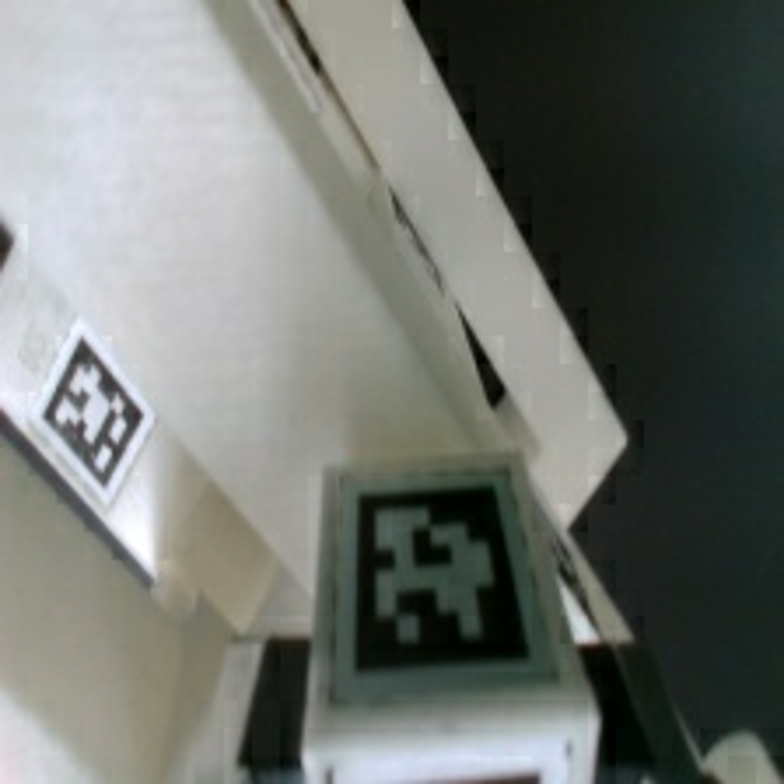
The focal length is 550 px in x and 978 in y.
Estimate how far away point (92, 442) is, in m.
0.17
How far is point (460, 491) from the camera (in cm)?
7.8
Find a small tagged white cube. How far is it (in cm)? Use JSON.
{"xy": [446, 652], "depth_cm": 6.3}
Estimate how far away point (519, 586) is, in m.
0.07
